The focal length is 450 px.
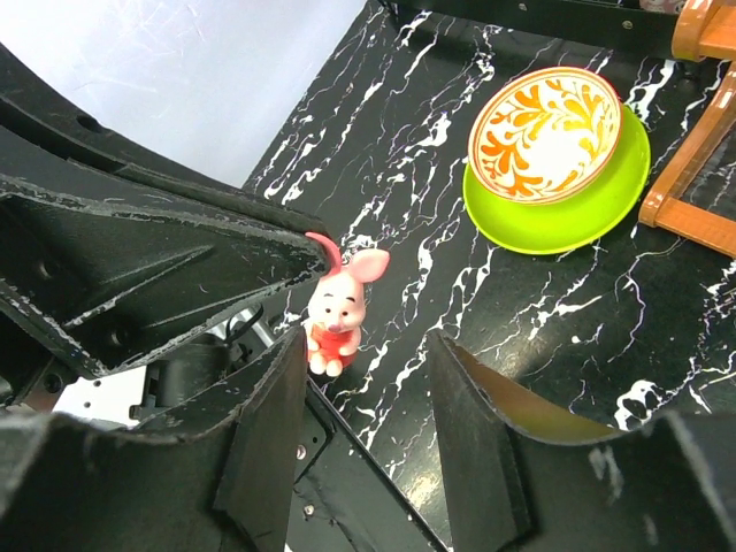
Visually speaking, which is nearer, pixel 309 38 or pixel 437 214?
pixel 437 214

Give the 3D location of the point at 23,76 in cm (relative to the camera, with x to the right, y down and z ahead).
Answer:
(-9.9, -5.8, 12.7)

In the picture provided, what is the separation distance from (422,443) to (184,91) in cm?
49.9

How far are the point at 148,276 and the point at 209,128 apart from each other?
1.748 feet

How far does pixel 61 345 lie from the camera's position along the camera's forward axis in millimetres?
131

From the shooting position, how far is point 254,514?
83 mm

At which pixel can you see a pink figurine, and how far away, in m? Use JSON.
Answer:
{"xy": [339, 304], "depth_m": 0.151}

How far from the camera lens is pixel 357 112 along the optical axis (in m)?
0.552

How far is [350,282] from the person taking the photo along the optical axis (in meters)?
0.150

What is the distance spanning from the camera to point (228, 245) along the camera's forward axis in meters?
0.133

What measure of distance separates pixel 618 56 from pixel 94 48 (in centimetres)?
52.8

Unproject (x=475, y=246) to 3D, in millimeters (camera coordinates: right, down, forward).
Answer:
(95, -32, 418)

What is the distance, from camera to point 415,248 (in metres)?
0.453

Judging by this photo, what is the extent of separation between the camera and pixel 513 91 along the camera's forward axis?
1.223ft

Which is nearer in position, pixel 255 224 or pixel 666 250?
pixel 255 224

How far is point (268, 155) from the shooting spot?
62.5cm

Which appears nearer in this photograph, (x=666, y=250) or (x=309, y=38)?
(x=666, y=250)

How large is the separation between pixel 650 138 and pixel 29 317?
1.366ft
